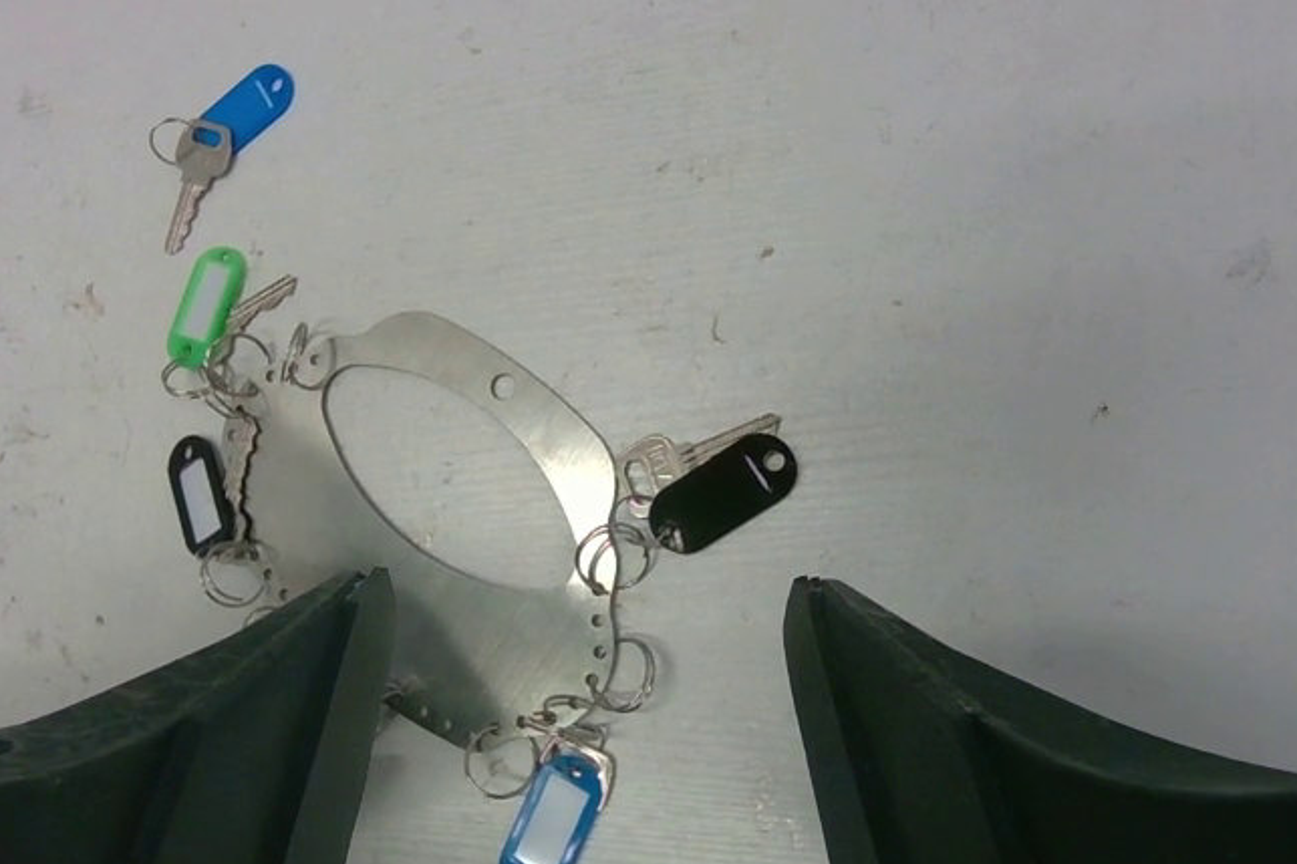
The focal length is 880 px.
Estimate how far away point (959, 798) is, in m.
0.080
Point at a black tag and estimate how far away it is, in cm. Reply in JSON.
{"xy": [732, 488], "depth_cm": 26.6}
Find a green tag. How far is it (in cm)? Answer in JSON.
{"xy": [216, 280], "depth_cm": 33.1}
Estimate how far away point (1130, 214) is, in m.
0.243
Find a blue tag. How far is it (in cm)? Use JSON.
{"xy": [564, 796], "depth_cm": 27.1}
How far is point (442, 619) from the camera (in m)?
0.291
